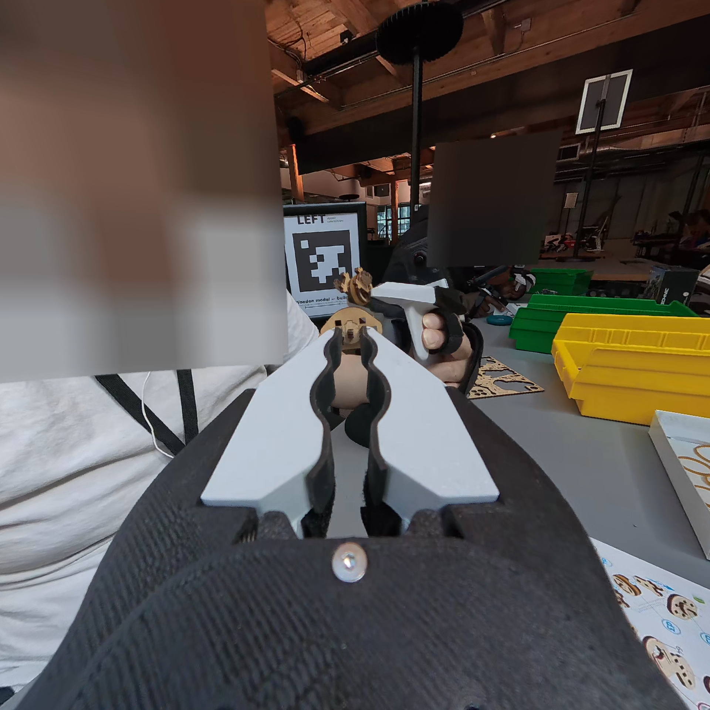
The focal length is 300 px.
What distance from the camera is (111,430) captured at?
272 millimetres

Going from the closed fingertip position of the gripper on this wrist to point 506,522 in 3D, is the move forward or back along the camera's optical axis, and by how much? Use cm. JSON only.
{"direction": "back", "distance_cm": 9.4}

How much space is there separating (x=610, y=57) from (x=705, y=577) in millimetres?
5467

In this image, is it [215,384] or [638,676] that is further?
[215,384]

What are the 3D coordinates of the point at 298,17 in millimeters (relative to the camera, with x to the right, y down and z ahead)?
(-632, -3802, 3360)

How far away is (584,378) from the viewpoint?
15.24 inches

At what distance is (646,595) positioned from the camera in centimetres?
19.9

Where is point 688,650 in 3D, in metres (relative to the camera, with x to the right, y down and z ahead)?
(0.190, 0.168, 0.169)

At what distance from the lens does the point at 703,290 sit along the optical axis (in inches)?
47.57

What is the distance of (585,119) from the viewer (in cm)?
200.8

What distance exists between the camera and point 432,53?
4.931 ft

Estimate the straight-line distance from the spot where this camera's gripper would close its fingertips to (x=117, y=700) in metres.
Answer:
0.132

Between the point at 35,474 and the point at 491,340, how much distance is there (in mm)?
819

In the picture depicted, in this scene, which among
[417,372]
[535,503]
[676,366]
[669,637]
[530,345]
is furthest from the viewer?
[530,345]

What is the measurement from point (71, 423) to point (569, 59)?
18.505 ft

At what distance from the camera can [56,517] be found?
247 mm

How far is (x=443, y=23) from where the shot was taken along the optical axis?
4.385 ft

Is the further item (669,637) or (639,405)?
(639,405)

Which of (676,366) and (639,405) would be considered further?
(639,405)

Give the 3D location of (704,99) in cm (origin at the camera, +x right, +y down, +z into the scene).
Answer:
(516.4, -377.1, 440.0)

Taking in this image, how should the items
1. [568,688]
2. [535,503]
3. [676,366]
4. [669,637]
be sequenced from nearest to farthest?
[568,688], [535,503], [669,637], [676,366]

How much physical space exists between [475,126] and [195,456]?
18.559 ft

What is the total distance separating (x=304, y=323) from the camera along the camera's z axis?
49.0 cm

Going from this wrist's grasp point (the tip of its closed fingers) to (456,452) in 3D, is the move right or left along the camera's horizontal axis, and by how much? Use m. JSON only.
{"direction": "right", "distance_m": 0.027}

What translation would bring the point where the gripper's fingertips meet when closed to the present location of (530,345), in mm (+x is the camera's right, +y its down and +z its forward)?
(402, -8, 526)

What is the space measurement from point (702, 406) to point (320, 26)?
199.52 inches

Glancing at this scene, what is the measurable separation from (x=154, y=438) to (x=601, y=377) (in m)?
0.521
